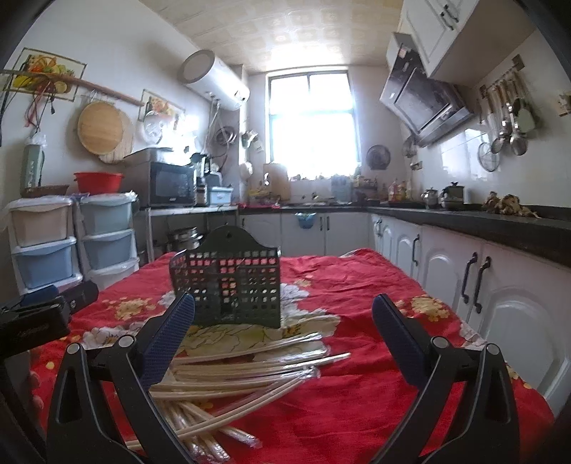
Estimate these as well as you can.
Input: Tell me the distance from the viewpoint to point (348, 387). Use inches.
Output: 7.3 in
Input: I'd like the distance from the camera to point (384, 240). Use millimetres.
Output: 1353 mm
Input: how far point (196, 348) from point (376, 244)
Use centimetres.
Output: 158.6 cm
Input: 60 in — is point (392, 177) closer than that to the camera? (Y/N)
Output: N
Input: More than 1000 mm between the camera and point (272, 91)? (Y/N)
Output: Y
